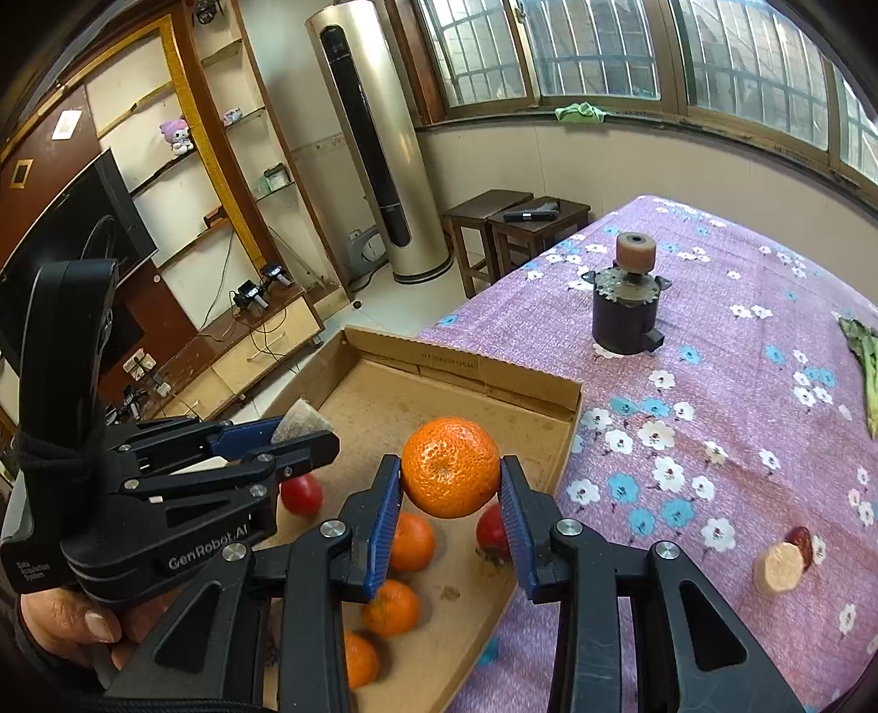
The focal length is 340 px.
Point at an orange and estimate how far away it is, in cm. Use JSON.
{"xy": [449, 459], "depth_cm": 10.9}
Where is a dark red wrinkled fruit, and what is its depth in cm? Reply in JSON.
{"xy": [492, 541], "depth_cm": 15.9}
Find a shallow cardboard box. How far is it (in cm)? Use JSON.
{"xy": [376, 384], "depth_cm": 27.9}
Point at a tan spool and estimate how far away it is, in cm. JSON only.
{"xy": [635, 248], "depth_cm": 20.9}
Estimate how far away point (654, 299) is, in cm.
22.0
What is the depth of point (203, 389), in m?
1.34
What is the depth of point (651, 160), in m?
0.84
